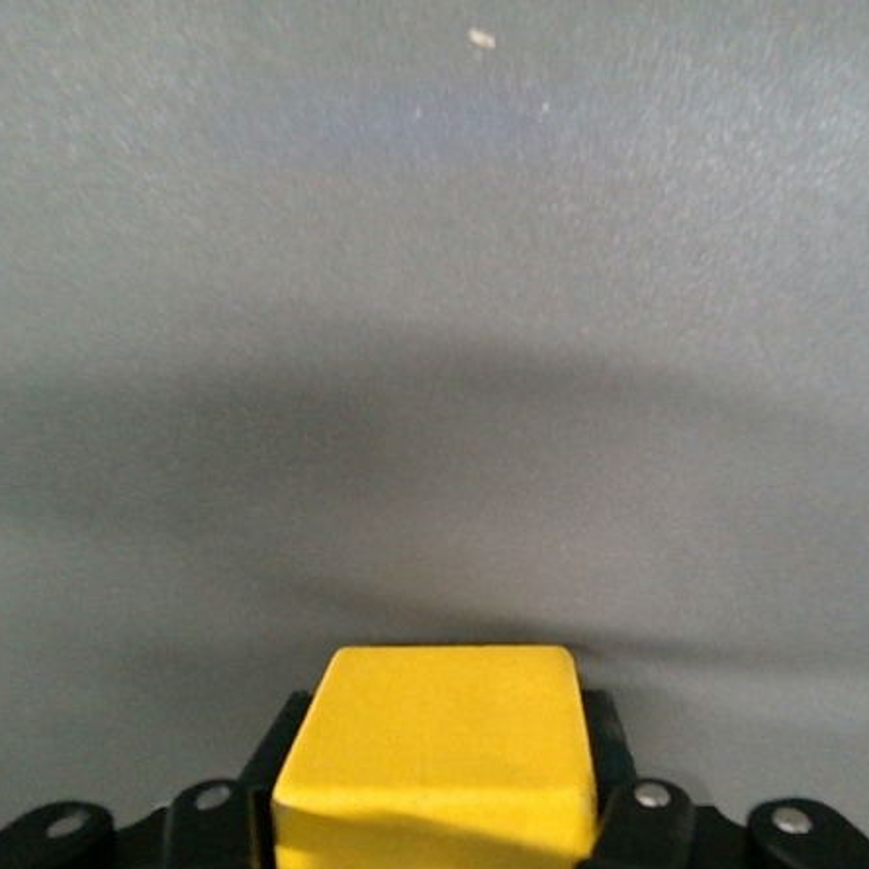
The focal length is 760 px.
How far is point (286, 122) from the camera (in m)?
0.144
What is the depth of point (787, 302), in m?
0.148
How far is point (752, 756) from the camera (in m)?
0.169
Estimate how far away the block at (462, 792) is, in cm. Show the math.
Real span ~ 4.7 cm
Opposite edges: (273, 792), (595, 792)
Span in the image = 595 - 273 = 322 px
Distance from the camera = focal length * real span / span in the image = 760 * 4.7 / 322 = 11.1 cm
